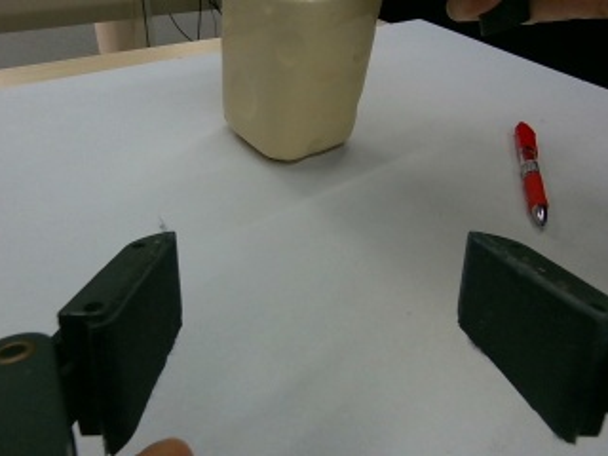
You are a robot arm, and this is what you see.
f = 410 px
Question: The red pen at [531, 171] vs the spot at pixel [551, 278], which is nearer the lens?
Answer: the spot at pixel [551, 278]

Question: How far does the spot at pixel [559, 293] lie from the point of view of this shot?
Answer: about 7.4 centimeters

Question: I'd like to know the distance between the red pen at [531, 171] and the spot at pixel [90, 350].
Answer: about 33.6 centimeters

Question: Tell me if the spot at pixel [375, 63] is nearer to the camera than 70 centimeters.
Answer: yep

